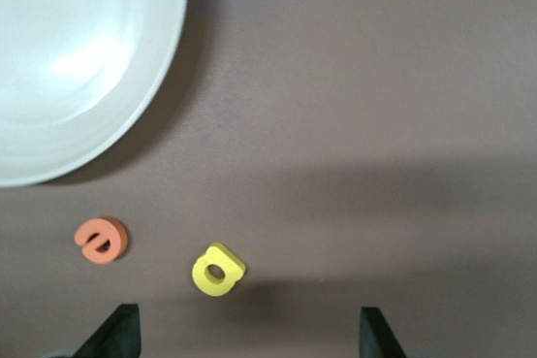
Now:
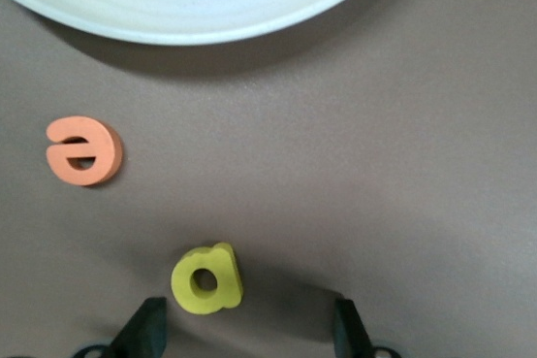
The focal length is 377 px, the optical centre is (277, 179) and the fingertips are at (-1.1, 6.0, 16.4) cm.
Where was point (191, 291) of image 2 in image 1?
[209, 282]
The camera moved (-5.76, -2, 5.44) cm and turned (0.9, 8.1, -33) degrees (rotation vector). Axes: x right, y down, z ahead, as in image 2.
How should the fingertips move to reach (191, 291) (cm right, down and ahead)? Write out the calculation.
Match in image 1: (209, 282)
Lens distortion: small
Without the rotation = (209, 282) rotated by (-0.9, -8.1, 33) degrees = (105, 221)
Parallax in x = 105 - 191 = -86 px
Pixels from centre = 105 - 277 = -172 px
Depth = (focal length × move right - pixels from centre × move ahead) / parallax = (377 × (-5.76) - (-172) × 5.44) / (-86) = (-2171.52 - (-935.68)) / (-86) = -1235.84 / (-86) = 14.4 cm
Right of the camera = (x - centre x) × depth / focal length = (191 - 277) × 14.4 / 377 = -3.3 cm
Down from the camera = (y - centre y) × depth / focal length = (291 - 179) × 14.4 / 377 = 4.3 cm
Offset = (right, down, depth) - fingertips = (-3.3, 4.3, 14.4) - (-1.1, 6.0, 16.4) = (-2.2, -1.7, -2.0) cm
Between the fingers? no
